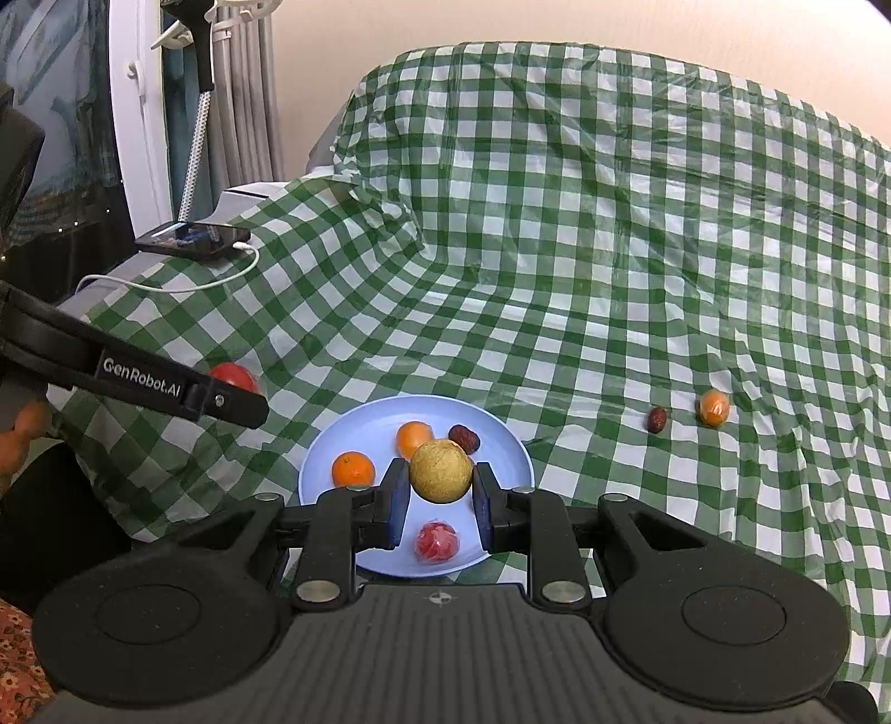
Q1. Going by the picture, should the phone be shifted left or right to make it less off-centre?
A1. Right

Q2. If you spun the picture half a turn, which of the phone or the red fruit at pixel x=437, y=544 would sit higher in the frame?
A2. The red fruit

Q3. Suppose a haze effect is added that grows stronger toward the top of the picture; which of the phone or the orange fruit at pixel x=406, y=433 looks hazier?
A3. The phone

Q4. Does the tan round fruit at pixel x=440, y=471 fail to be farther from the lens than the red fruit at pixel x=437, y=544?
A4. Yes

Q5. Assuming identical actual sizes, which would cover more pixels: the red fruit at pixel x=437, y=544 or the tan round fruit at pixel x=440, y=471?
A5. The tan round fruit

